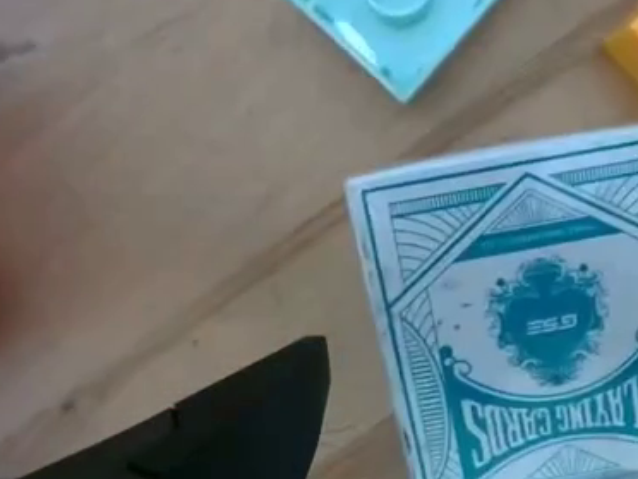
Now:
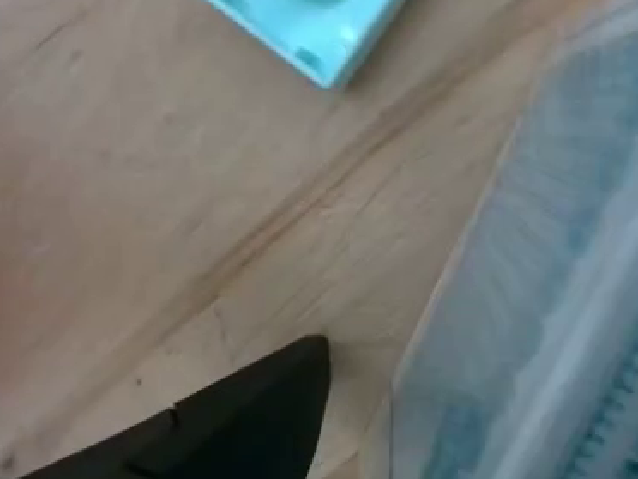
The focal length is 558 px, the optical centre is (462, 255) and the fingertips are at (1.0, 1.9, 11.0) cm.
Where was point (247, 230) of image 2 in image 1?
[308, 216]
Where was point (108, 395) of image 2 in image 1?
[167, 353]
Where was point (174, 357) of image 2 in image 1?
[230, 323]
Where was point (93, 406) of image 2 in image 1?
[152, 361]
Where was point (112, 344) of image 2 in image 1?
[174, 307]
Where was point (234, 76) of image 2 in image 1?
[321, 77]
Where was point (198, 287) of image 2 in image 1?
[257, 263]
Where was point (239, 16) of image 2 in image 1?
[333, 32]
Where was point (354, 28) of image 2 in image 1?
[428, 54]
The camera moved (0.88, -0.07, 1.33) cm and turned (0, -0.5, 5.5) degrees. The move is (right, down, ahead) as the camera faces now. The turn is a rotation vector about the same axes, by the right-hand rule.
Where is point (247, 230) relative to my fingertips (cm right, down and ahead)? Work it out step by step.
Same point in image 1: (308, 216)
Lens distortion: small
Corrected for the turn = (308, 216) rotated by (0, 0.5, -5.5) degrees = (310, 231)
Disparity in x = 310 − 247 = 63 px
Pixels from centre = 310 − 462 = -152 px
Depth = (focal length × move right − pixels from centre × move ahead) ÷ disparity = (558 × 0.88 − (-152) × 1.33) ÷ 63 = (491.04 − (-202.16)) ÷ 63 = 693.2 ÷ 63 = 11.0 cm
Right of the camera = (x − centre x) × depth ÷ focal length = (247 − 462) × 11.0 ÷ 558 = -4.2 cm
Down from the camera = (y − centre y) × depth ÷ focal length = (230 − 255) × 11.0 ÷ 558 = -0.5 cm
Offset = (right, down, depth) − fingertips = (-4.2, -0.5, 11.0) − (1.0, 1.9, 11.0) = (-5.2, -2.4, 0.0) cm
Is that point where the fingertips would close? no
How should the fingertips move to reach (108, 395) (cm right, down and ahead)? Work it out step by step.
Same point in image 1: (167, 353)
Lens distortion: small
Corrected for the turn = (167, 353) rotated by (0, 0.5, -5.5) degrees = (184, 380)
Disparity in x = 184 − 108 = 76 px
Pixels from centre = 184 − 462 = -278 px
Depth = (focal length × move right − pixels from centre × move ahead) ÷ disparity = (558 × 0.88 − (-278) × 1.33) ÷ 76 = (491.04 − (-369.74)) ÷ 76 = 860.78 ÷ 76 = 11.3 cm
Right of the camera = (x − centre x) × depth ÷ focal length = (108 − 462) × 11.3 ÷ 558 = -7.2 cm
Down from the camera = (y − centre y) × depth ÷ focal length = (395 − 255) × 11.3 ÷ 558 = 2.8 cm
Offset = (right, down, depth) − fingertips = (-7.2, 2.8, 11.3) − (1.0, 1.9, 11.0) = (-8.2, 0.9, 0.3) cm
Is that point where the fingertips would close? no
